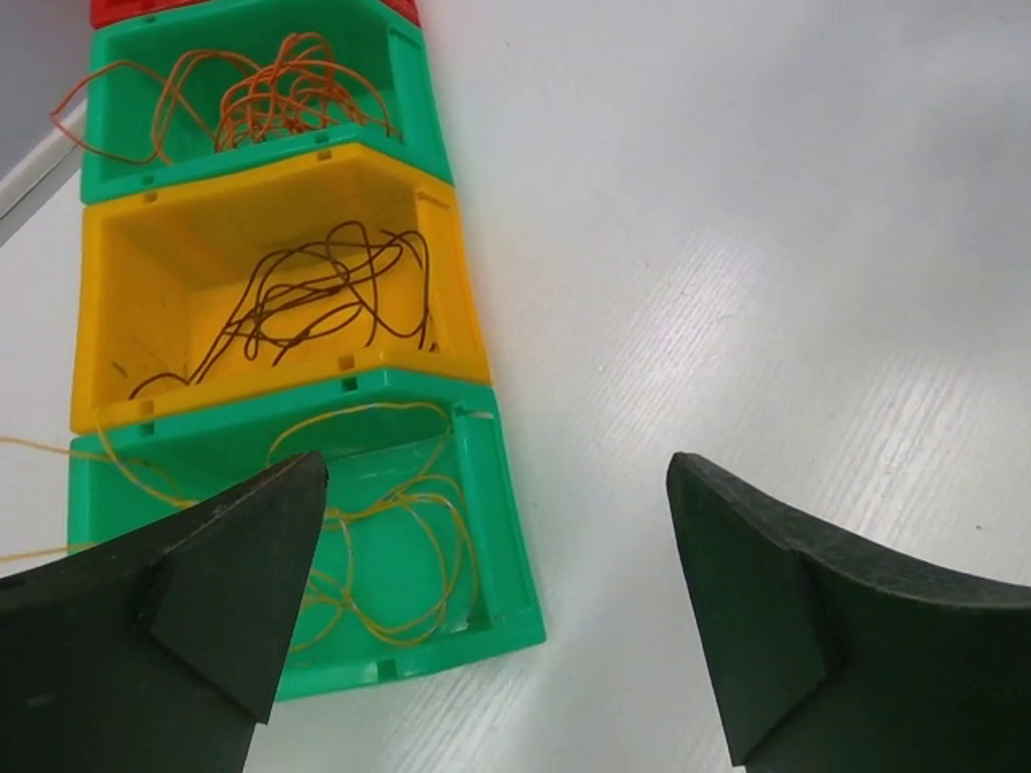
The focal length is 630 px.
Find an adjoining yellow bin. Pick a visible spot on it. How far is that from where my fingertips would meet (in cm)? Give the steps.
Where the fingertips would meet: pixel (495, 464), depth ≈ 14.9 cm
Adjoining yellow bin: pixel (173, 253), depth ≈ 33.3 cm
Ahead = object depth − fingertip depth = 33.3 − 14.9 = 18.4 cm
Right of the fingertips ≈ -17.9 cm
Down from the fingertips ≈ -9.2 cm
Total distance = √(ahead² + right² + down²) = √(18.4² + (-17.9)² + (-9.2)²) = 27.3 cm
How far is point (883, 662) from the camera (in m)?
0.064
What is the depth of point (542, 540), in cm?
30.9
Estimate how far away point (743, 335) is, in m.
0.335
